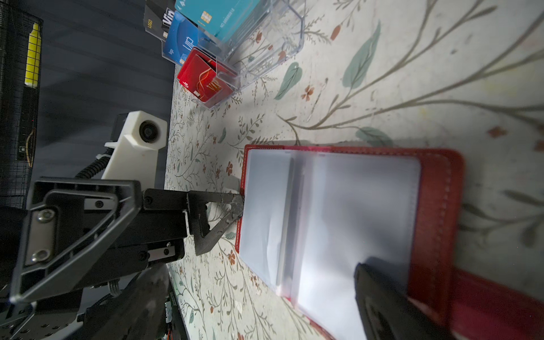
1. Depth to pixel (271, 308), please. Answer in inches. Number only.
6.1
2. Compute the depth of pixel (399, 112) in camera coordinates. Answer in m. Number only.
0.091
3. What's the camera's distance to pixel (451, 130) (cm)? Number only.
7.6
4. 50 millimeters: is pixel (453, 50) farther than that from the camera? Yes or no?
Yes
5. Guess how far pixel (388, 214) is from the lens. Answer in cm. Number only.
8.8
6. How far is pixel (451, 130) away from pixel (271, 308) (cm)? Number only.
16.0
